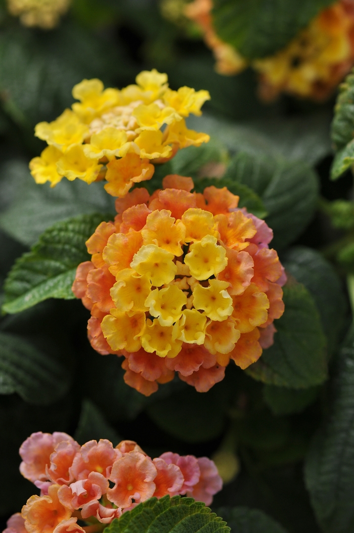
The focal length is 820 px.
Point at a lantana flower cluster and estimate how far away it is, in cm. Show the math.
Position in the image: (181, 285)
Opposite edges: (149, 394), (208, 187)
Span in the image = sqrt((208 - 149)^2 + (394 - 187)^2) = 215 px
Actual span ≈ 3.1 cm
Distance = focal length * actual span / span in the image = 820 * 3.1 / 215 = 11.8 cm
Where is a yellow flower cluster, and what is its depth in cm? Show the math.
Position in the image: (118, 132)
Opposite edges: (30, 165), (209, 97)
Span in the image = sqrt((209 - 30)^2 + (165 - 97)^2) = 191 px
Actual span ≈ 3.0 cm
Distance = focal length * actual span / span in the image = 820 * 3.0 / 191 = 12.9 cm
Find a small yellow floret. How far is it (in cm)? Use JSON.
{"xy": [62, 130], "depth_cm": 13.2}
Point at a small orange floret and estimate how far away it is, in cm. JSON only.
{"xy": [127, 174], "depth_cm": 12.6}
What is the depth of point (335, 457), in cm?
14.3
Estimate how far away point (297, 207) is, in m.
0.158
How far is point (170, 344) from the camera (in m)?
0.116
